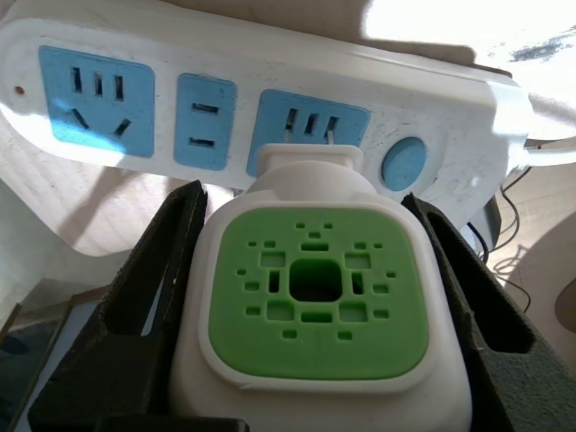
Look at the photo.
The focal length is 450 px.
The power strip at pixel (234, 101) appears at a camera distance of 150 mm.
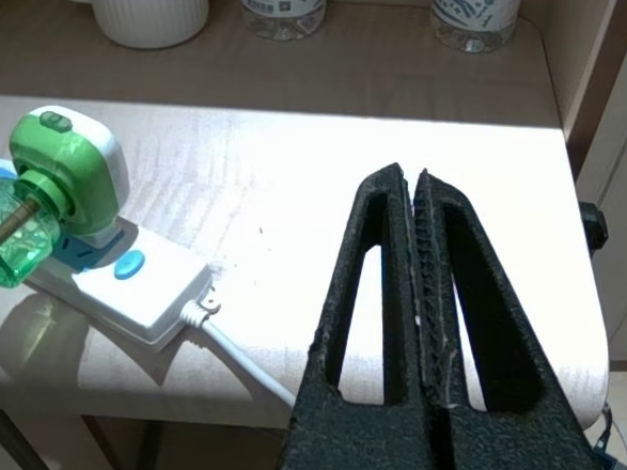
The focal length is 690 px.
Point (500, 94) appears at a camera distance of 463 mm.
